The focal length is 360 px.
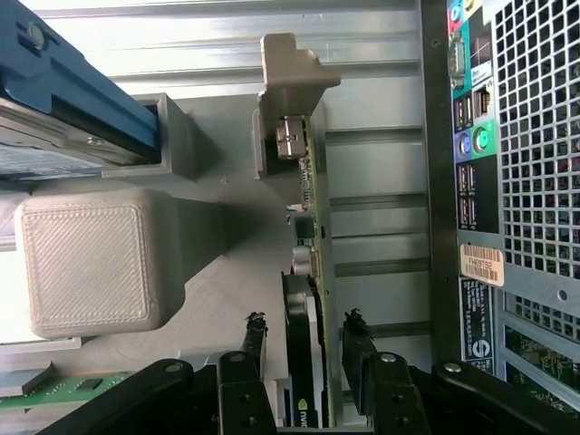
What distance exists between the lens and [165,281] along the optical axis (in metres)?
0.072

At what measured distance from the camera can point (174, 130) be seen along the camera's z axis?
0.576 ft

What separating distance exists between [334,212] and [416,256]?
5.7 cm

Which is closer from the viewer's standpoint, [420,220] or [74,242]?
[74,242]

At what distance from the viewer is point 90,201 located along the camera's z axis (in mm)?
68

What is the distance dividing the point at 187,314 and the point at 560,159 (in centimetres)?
19.4

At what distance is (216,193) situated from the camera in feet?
0.684

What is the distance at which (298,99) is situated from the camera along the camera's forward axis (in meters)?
0.101

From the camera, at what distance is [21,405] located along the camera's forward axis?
7.01 inches

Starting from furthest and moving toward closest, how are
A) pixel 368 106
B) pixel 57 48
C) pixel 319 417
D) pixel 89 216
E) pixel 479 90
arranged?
1. pixel 368 106
2. pixel 479 90
3. pixel 319 417
4. pixel 57 48
5. pixel 89 216

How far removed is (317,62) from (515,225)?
120 mm

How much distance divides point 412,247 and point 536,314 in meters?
0.070

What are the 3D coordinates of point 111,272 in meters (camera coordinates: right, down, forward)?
(-0.034, 0.010, 0.068)

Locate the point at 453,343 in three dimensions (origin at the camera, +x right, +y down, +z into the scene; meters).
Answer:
(0.096, 0.071, 0.207)

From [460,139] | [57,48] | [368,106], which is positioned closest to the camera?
[57,48]

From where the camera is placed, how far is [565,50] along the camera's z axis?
0.401ft

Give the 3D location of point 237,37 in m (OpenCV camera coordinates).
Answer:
(-0.031, -0.110, 0.211)

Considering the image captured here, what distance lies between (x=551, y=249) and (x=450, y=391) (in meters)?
0.078

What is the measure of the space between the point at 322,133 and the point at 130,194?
0.508 feet

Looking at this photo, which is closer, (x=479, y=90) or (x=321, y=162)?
(x=479, y=90)

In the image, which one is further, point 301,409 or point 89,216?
point 301,409

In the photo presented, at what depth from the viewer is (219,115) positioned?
208 mm

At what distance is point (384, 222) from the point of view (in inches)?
8.55
